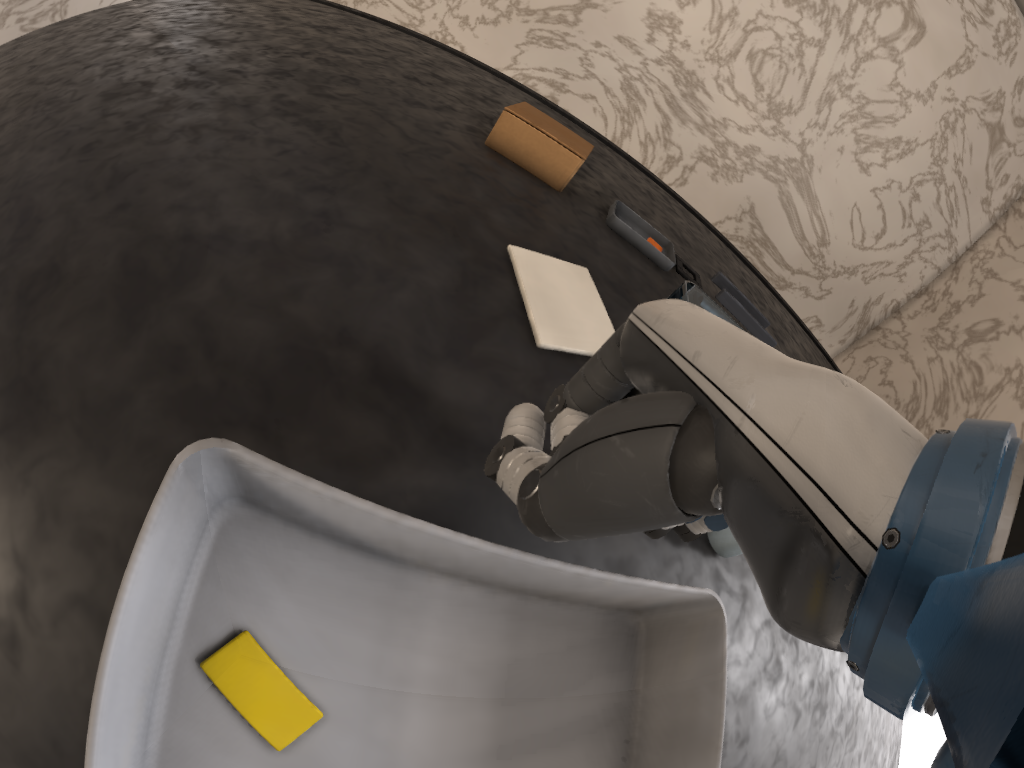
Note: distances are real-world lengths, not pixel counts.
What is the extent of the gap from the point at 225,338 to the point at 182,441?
0.217 feet

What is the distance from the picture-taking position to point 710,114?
83.9cm

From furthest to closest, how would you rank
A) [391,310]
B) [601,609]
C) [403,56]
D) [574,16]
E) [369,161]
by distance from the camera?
[574,16] → [403,56] → [369,161] → [391,310] → [601,609]

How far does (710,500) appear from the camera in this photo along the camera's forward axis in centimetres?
9.0

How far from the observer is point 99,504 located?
109 mm

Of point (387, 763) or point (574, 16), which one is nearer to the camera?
point (387, 763)

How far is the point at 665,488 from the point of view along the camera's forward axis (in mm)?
96

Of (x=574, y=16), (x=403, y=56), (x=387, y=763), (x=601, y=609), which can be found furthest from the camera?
(x=574, y=16)

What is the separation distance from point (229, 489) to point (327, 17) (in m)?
1.105

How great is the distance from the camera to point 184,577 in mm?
112

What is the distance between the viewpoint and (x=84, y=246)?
148 mm

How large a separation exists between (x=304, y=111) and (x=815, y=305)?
59.22 inches

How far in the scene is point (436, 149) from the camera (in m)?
0.416

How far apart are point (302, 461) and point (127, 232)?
21.9 cm

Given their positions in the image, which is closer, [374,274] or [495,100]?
[374,274]

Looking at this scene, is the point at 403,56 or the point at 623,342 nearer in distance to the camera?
the point at 623,342

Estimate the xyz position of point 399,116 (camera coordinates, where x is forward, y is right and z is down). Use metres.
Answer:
(0.427, -0.147, -0.349)

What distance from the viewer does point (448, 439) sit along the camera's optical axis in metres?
0.231

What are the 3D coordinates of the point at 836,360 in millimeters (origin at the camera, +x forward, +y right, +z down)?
(1176, 1240, -90)

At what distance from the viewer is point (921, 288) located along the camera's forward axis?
2.824 feet

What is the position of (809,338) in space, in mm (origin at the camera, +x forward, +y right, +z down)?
(1003, 928, -142)

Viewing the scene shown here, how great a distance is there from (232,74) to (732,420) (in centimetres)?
63.4

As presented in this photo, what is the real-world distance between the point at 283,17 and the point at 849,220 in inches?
64.14
